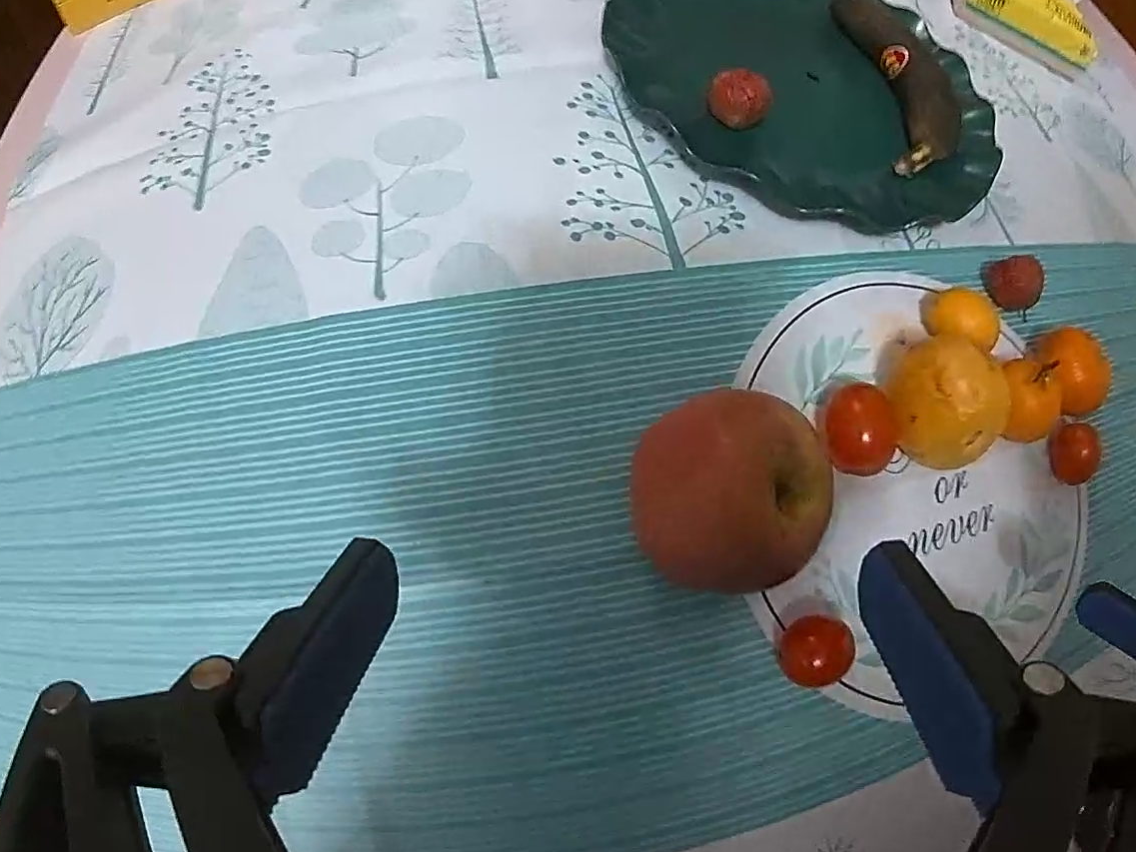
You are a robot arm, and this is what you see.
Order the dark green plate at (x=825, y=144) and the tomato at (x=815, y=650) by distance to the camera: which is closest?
Of the two, the dark green plate at (x=825, y=144) and the tomato at (x=815, y=650), the one nearest the camera is the tomato.
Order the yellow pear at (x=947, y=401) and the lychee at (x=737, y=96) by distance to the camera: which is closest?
Of the two, the yellow pear at (x=947, y=401) and the lychee at (x=737, y=96), the one nearest the camera is the yellow pear.
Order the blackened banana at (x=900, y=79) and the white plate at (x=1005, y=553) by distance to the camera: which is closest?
Of the two, the blackened banana at (x=900, y=79) and the white plate at (x=1005, y=553), the one nearest the camera is the white plate.
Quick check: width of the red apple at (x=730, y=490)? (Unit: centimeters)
The real-world width of the red apple at (x=730, y=490) is close to 6.6 cm.
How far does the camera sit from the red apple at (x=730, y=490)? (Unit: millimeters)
Seen from the camera, the red apple at (x=730, y=490) lies at a depth of 172 mm.
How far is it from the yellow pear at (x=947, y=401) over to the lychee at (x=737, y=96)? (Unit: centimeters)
A string stretched from the yellow pear at (x=947, y=401) to the lychee at (x=737, y=96) would measure 17.5 cm.
